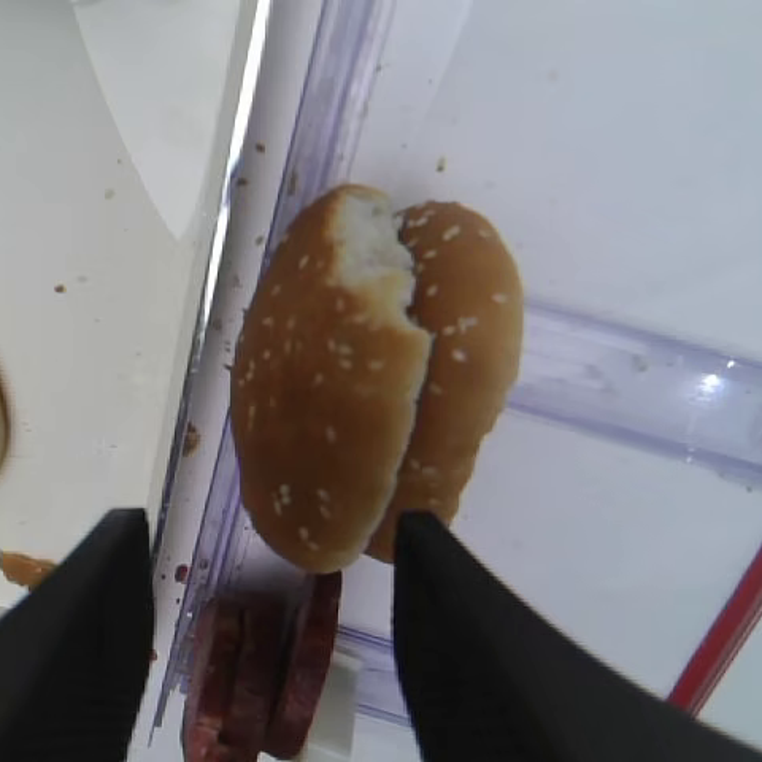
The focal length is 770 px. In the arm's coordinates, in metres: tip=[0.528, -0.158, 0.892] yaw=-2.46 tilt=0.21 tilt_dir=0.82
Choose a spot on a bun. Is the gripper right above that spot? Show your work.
Bun: at (330, 356)
Where the gripper would land: (300, 482)
Error right in the picture ≈ 0.003 m
Error up in the picture ≈ 0.023 m
Picture right, in the arm's axes = (cos(yaw), sin(yaw)) = (cos(-2.46), sin(-2.46)) = (-0.777, -0.630)
Picture up, in the arm's axes = (-sin(yaw), cos(yaw)) = (0.630, -0.777)
Move = error right × picture right + error up × picture up = 0.003 × (-0.777, -0.630) + 0.023 × (0.630, -0.777) = (0.012, -0.020) m
New position = tip + move = (0.528, -0.158) + (0.012, -0.020) = (0.540, -0.178) m
Length of the move = √(0.012² + (-0.020)²) = 0.023 m
Lined up (within 0.02 m)? 0.023 ≥ 0.02, so no
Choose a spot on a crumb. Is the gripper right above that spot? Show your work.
Crumb: at (191, 445)
Where the gripper would land: (300, 482)
Error right in the picture ≈ -0.050 m
Error up in the picture ≈ -0.049 m, after correcting for the viewing angle (in raw pixels, the point is above the landing spot)
Picture right, in the arm's axes = (cos(yaw), sin(yaw)) = (cos(-2.46), sin(-2.46)) = (-0.777, -0.630)
Picture up, in the arm's axes = (-sin(yaw), cos(yaw)) = (0.630, -0.777)
Move = error right × picture right + error up × picture up = -0.050 × (-0.777, -0.630) + (-0.049) × (0.630, -0.777) = (0.008, 0.070) m
New position = tip + move = (0.528, -0.158) + (0.008, 0.070) = (0.536, -0.088) m
Length of the move = √(0.008² + 0.070²) = 0.070 m
Lined up (within 0.02 m)? 0.070 ≥ 0.02, so no
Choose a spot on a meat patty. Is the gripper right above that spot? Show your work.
Meat patty: at (310, 651)
Where the gripper would land: (300, 482)
Error right in the picture ≈ -0.004 m
Error up in the picture ≈ -0.086 m
Picture right, in the arm's axes = (cos(yaw), sin(yaw)) = (cos(-2.46), sin(-2.46)) = (-0.777, -0.630)
Picture up, in the arm's axes = (-sin(yaw), cos(yaw)) = (0.630, -0.777)
Move = error right × picture right + error up × picture up = -0.004 × (-0.777, -0.630) + (-0.086) × (0.630, -0.777) = (-0.051, 0.069) m
New position = tip + move = (0.528, -0.158) + (-0.051, 0.069) = (0.477, -0.089) m
Length of the move = √((-0.051)² + 0.069²) = 0.086 m
Lined up (within 0.02 m)? 0.086 ≥ 0.02, so no
